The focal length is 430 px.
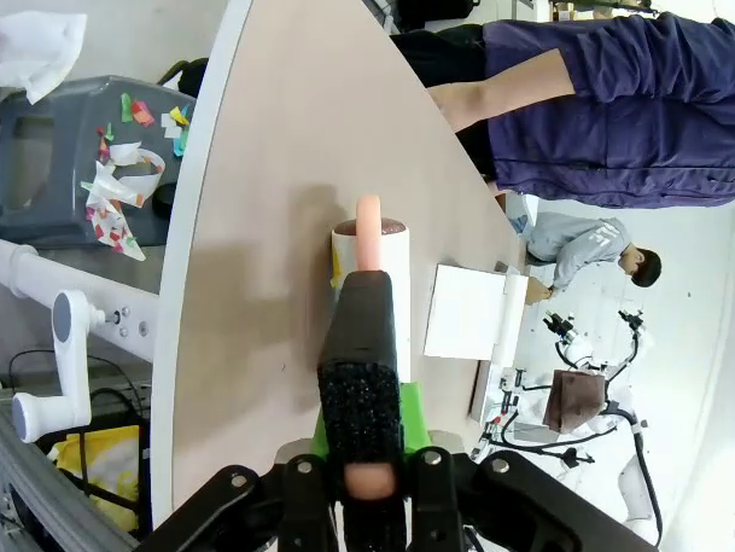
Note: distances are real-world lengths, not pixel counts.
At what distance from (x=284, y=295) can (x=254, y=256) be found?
0.113ft

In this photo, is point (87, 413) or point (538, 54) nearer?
point (87, 413)

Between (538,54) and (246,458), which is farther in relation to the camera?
(538,54)

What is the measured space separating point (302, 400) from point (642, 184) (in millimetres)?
636

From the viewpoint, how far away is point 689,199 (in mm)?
618

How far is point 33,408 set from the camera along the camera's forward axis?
0.705 feet

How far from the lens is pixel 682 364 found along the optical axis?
314.5cm

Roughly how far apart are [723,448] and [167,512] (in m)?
3.84

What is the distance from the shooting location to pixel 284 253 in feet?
0.72

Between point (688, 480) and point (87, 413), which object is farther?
point (688, 480)

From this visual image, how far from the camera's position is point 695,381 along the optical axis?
3.05 meters

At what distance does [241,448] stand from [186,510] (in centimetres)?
12.9

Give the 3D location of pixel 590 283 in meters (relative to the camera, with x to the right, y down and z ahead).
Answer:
(2.046, 0.044, 3.643)

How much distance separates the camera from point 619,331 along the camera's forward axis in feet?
11.38

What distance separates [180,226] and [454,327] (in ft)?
1.23

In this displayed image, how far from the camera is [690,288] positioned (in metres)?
3.17

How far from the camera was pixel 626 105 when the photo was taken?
1.690ft

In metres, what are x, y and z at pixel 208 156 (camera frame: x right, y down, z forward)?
(-0.063, -0.048, 0.162)

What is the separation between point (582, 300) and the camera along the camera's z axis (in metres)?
3.67

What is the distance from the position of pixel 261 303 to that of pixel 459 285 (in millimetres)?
315

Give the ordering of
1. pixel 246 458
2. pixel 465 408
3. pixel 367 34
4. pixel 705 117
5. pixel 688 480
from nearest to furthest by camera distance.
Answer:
pixel 246 458, pixel 367 34, pixel 705 117, pixel 465 408, pixel 688 480

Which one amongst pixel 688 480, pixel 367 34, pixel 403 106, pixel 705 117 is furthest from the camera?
pixel 688 480

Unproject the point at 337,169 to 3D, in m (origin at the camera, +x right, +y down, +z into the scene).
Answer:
(-0.018, -0.063, 0.251)
